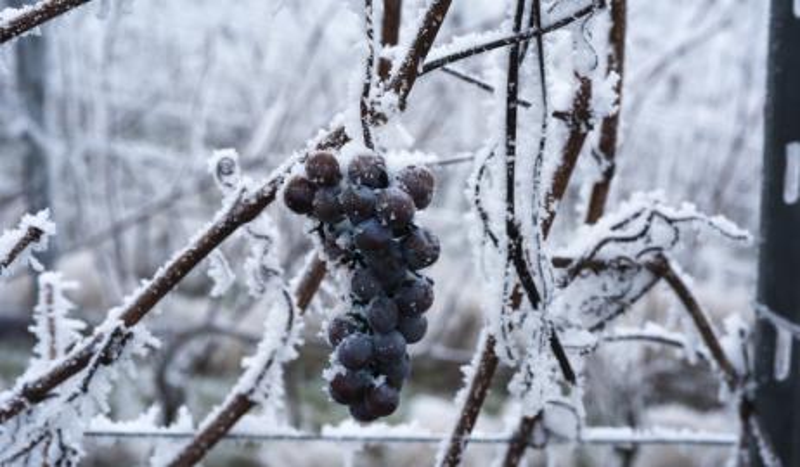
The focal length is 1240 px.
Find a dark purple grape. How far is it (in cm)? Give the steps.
Position in the image: (387, 267)
Edge pixels: (376, 251), (399, 284)
Span in pixels = sqrt((399 - 376)**2 + (284 - 251)**2) = 40 px
True span ~ 1.7 cm
Distance = focal length * true span / span in pixels = 1240 * 1.7 / 40 = 52.7 cm
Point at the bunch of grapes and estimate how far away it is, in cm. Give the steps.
Position in the image: (374, 268)
Edge pixels: (361, 154), (385, 414)
Span in pixels = sqrt((385 - 361)**2 + (414 - 154)**2) = 261 px
True span ~ 11.1 cm
Distance = focal length * true span / span in pixels = 1240 * 11.1 / 261 = 52.7 cm
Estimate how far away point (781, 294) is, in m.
0.78
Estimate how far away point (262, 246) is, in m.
0.68
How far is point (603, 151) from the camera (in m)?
0.77
